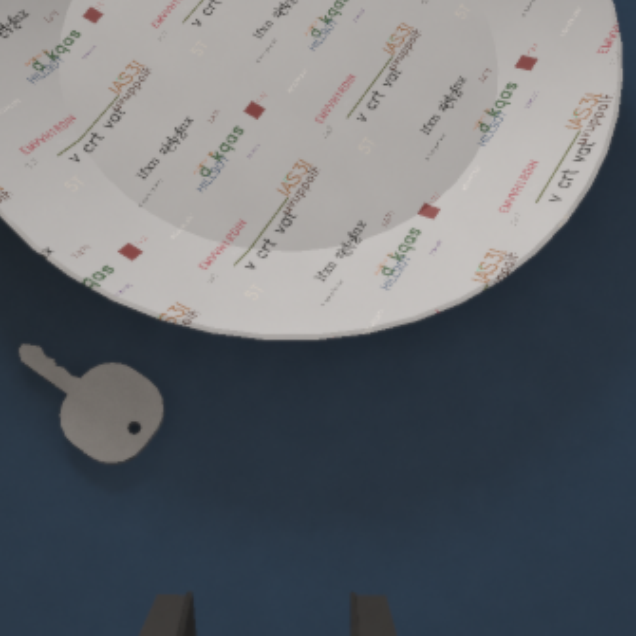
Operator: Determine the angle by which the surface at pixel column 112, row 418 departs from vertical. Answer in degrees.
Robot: about 90°
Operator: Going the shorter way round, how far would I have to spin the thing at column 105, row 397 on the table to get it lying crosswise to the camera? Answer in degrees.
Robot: about 34°
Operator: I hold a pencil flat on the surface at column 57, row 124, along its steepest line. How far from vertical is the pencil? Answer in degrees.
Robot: about 66°
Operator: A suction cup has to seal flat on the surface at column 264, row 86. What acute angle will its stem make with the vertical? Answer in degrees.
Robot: about 0°
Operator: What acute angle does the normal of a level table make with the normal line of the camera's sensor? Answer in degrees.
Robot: about 21°
